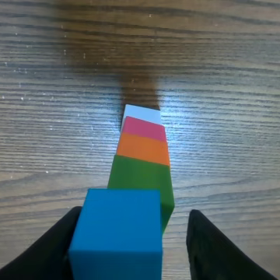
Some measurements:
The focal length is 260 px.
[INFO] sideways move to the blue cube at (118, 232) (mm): left: 5
